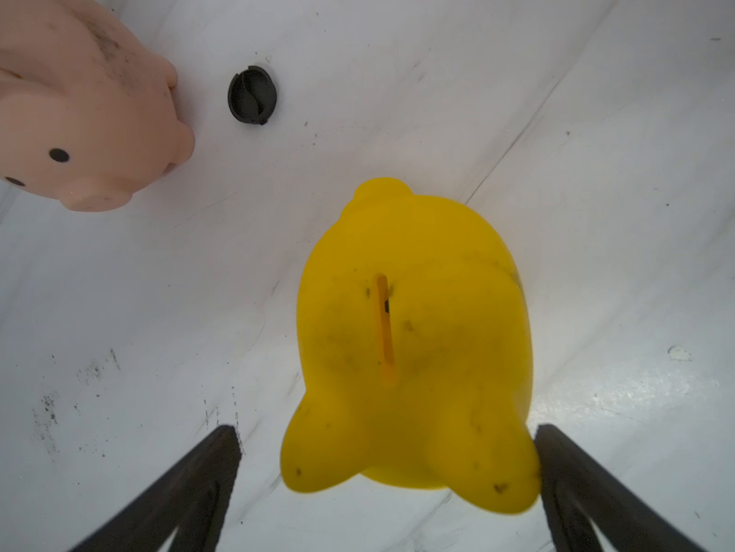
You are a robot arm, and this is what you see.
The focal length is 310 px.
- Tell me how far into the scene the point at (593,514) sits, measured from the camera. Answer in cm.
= 6.9
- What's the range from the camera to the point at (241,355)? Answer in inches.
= 9.2
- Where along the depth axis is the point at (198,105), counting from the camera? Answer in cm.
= 23.3
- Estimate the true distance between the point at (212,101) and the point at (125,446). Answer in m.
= 0.275
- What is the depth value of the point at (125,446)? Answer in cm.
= 27.9
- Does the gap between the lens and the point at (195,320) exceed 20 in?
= No
